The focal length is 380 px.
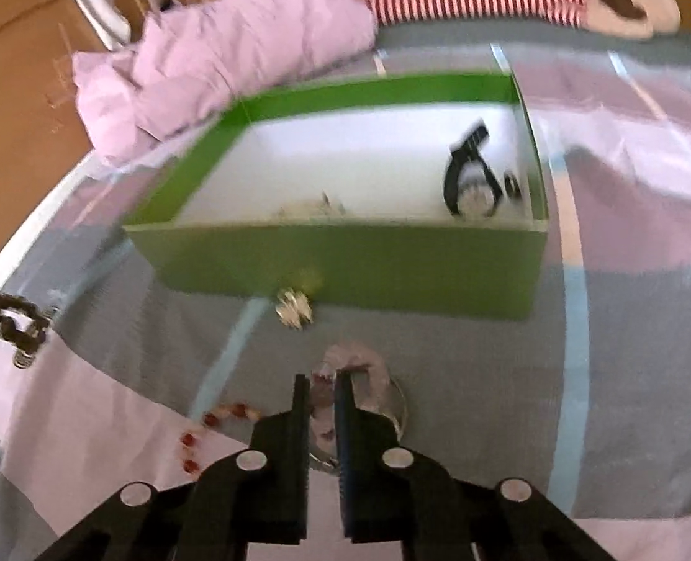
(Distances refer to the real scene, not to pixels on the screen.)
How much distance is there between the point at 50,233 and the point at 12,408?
330 millimetres

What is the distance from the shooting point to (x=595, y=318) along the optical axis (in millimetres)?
191

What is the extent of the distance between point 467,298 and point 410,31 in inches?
28.29

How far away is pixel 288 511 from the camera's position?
0.213 feet

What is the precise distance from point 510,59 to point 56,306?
68.6 centimetres

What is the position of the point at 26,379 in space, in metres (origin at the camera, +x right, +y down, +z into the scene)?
(-0.307, 0.095, 0.264)

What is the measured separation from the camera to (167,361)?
0.244 m

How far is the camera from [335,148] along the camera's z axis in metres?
0.366

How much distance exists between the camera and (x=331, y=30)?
53.4 centimetres

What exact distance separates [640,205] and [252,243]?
26.8 cm

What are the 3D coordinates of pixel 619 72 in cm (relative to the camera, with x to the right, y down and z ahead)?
(40.8, -30.5, 39.0)

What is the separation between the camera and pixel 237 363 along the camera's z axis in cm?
23.2

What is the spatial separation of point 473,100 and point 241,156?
0.764 ft

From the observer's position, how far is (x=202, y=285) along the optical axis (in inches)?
10.71

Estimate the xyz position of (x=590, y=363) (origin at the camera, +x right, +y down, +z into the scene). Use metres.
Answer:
(0.135, 0.044, 0.175)

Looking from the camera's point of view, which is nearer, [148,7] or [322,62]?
[322,62]

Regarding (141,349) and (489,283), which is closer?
(489,283)

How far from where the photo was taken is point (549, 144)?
0.297 m

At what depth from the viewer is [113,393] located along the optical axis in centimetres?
23.5

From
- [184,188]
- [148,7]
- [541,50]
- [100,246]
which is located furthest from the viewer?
[148,7]

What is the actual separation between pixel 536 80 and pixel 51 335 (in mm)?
621

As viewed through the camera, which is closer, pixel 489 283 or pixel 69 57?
pixel 489 283

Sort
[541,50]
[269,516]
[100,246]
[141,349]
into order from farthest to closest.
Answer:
1. [541,50]
2. [100,246]
3. [141,349]
4. [269,516]
